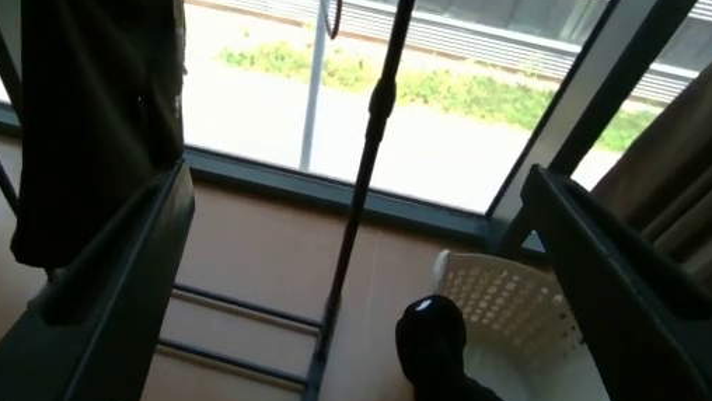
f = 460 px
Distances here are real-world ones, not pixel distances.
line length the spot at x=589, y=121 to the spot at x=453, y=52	0.42 m
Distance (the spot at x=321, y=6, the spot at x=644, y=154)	1.05 m
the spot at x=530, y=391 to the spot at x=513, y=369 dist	0.06 m
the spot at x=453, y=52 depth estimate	1.36 m
